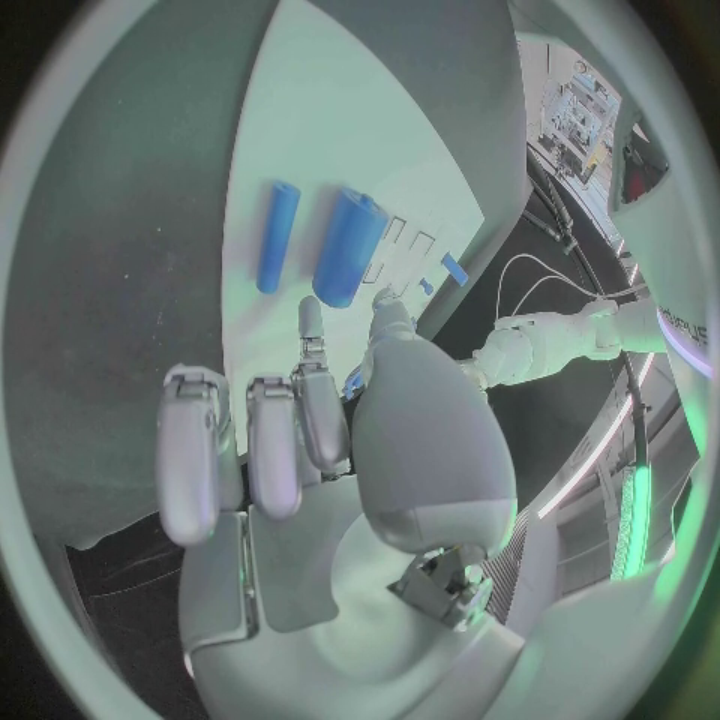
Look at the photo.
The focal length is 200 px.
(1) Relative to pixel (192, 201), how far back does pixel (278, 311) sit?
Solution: around 3.3in
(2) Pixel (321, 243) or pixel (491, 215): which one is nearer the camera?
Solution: pixel (321, 243)
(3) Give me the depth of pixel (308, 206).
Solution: around 4.1in
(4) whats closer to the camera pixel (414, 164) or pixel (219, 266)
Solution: pixel (219, 266)
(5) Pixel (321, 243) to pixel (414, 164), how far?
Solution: around 3.5in
